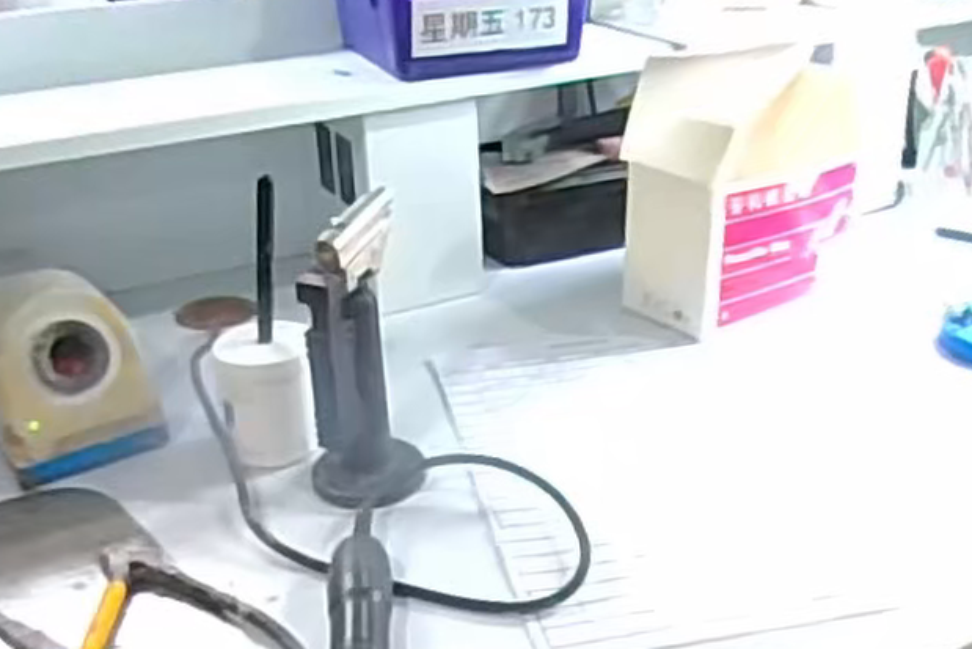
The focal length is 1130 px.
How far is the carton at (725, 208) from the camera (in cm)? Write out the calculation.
Opposite edges: (708, 53), (708, 334)
Physical size ≈ 19.8 cm
Size in the image = 334 - 53 = 281 px
Distance = focal length · physical size / size in the image = 1130 · 19.8 / 281 = 79.6 cm
